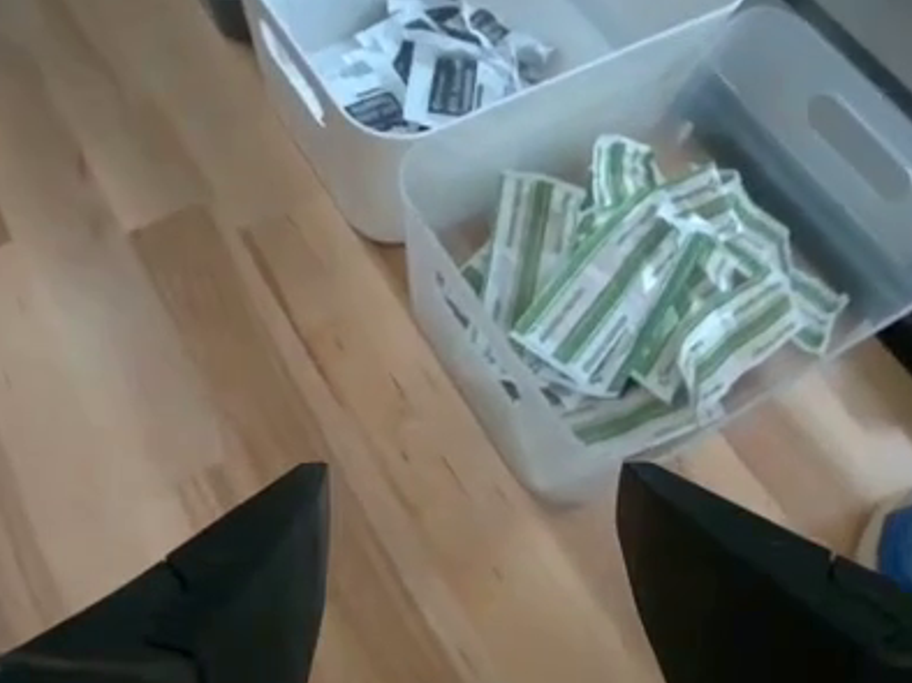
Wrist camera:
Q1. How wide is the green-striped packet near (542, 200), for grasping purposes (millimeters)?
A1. About 29 millimeters

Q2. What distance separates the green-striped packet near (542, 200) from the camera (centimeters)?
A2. About 30.2 centimeters

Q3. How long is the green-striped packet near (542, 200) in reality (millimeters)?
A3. About 57 millimeters

